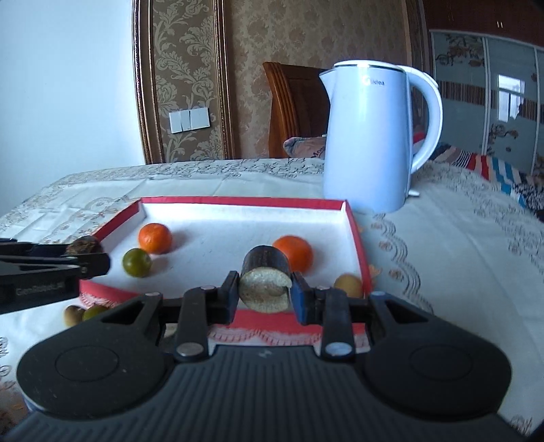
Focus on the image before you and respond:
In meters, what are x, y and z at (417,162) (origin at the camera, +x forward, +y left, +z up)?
(0.360, -0.257, 0.088)

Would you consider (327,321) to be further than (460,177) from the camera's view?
No

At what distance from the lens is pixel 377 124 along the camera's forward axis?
324mm

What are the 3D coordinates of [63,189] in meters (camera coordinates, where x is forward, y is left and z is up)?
(0.584, 0.600, 0.075)

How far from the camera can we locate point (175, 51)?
2.754 feet

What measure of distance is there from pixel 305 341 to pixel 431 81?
401mm

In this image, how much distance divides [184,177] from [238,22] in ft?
3.14

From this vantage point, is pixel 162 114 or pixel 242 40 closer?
pixel 162 114

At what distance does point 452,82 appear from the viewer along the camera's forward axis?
228.8 centimetres

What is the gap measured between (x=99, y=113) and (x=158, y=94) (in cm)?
26.6

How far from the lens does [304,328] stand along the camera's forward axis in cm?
18.0

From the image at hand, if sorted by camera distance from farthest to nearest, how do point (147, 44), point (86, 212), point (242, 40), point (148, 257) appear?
point (242, 40) > point (147, 44) > point (86, 212) > point (148, 257)

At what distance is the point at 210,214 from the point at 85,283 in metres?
0.20

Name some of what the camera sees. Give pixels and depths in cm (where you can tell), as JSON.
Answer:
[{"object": "yellowish fruit", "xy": [349, 285]}, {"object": "embroidered tablecloth", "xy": [459, 255], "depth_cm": 24.9}, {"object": "brown fruit", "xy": [73, 314], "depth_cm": 17.4}, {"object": "pale blue electric kettle", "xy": [371, 136], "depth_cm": 33.4}, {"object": "green fruit", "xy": [94, 311]}]

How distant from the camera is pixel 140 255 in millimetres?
249

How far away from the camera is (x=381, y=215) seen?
359 millimetres

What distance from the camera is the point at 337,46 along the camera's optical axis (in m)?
1.37

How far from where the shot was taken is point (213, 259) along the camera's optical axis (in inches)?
11.10
